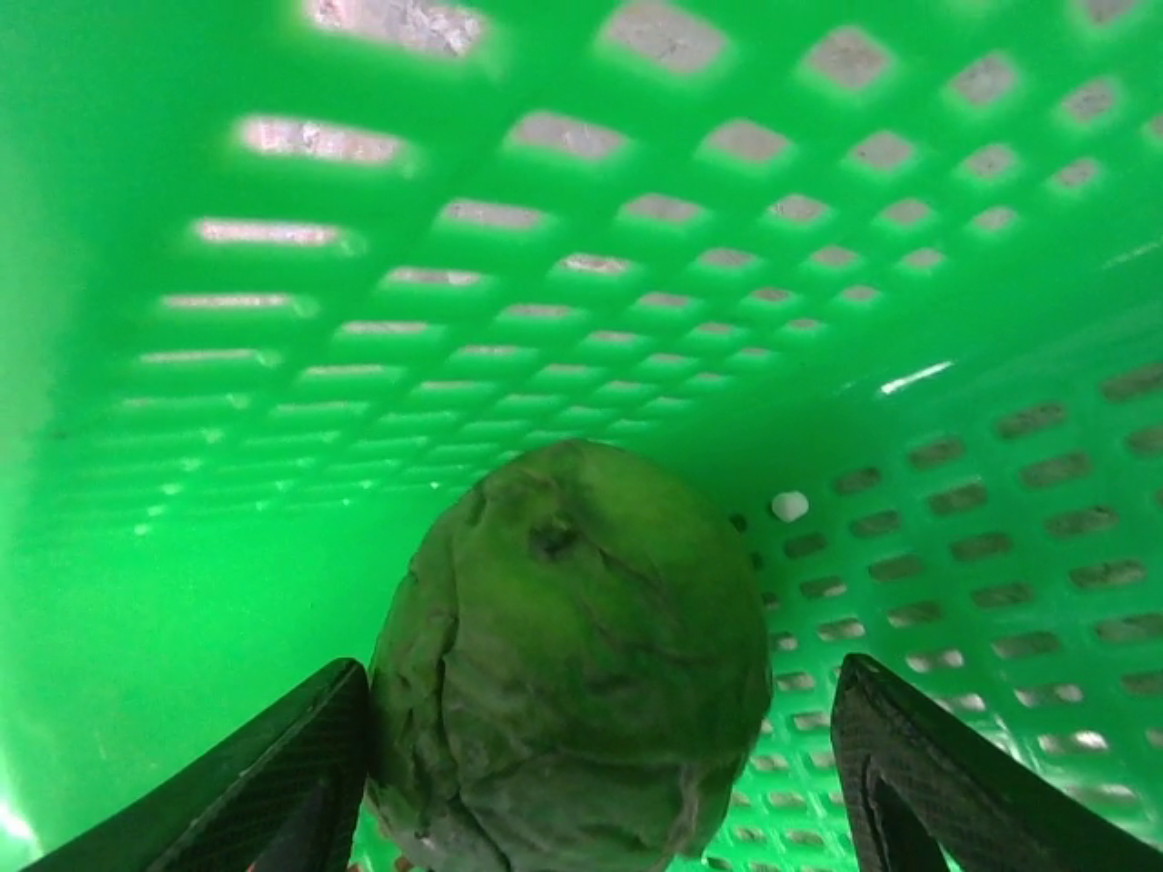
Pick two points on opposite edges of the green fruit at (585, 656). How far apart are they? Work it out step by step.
Actual size ~ 5.2 cm
Edge pixels: (375, 656), (767, 656)
Size in the image = 767 - 375 = 392 px
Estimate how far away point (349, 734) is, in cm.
8.6
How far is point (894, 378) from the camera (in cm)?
9.4
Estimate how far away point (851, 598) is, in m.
0.10
